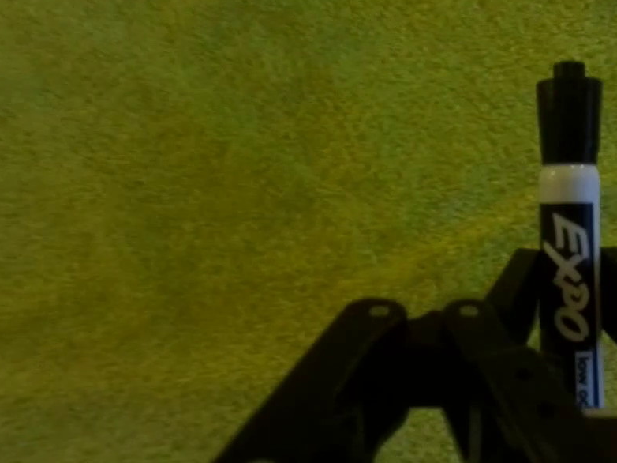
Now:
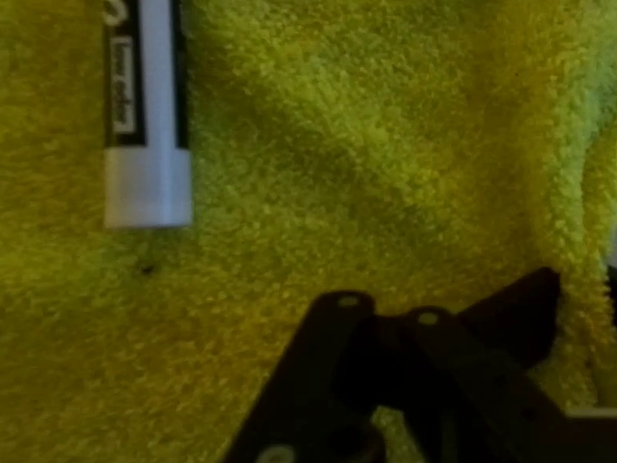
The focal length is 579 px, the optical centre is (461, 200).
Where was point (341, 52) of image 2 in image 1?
hidden
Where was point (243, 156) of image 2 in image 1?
hidden
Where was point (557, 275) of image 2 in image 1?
on the gripper
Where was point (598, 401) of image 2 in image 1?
on the gripper
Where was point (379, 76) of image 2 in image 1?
hidden
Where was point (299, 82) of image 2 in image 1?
hidden
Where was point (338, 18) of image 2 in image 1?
hidden
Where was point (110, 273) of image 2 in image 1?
hidden
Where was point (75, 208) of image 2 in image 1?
hidden
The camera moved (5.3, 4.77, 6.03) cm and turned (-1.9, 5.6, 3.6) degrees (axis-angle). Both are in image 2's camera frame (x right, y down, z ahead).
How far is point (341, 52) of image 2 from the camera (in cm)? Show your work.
Match in image 1: hidden, so can't triangulate
Depth by eye ≈ 15.4 cm
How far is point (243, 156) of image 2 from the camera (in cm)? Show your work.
Match in image 1: hidden, so can't triangulate
Depth by eye ≈ 15.1 cm
